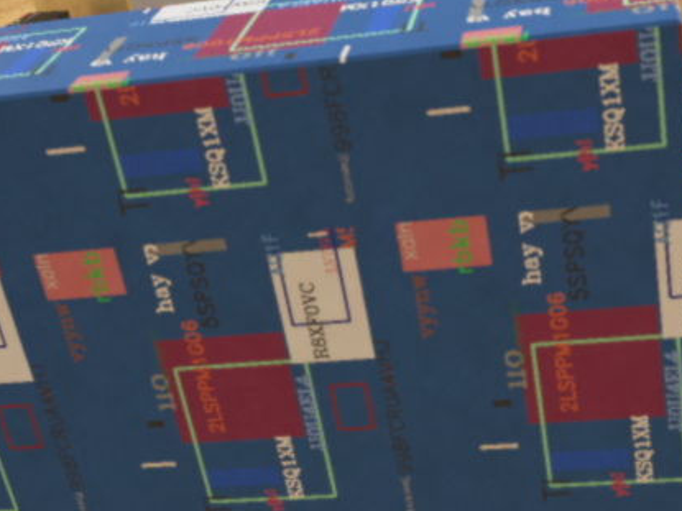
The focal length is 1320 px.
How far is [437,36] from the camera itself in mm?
250

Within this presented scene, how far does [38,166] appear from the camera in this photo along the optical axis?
27.1cm

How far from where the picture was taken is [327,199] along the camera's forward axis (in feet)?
0.86

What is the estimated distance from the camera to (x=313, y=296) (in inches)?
10.80

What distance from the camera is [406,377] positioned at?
0.918 feet

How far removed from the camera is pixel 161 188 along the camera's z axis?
0.27 m

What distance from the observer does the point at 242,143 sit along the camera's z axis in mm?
261

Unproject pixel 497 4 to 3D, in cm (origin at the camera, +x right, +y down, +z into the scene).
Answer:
(3.1, -5.0, 26.2)

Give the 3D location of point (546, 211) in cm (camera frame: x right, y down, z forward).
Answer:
(4.0, -0.9, 25.6)

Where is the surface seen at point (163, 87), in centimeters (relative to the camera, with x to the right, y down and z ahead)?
(-3.4, -3.2, 25.8)

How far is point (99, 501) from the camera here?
12.22 inches

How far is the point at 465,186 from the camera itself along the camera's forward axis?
10.11 inches
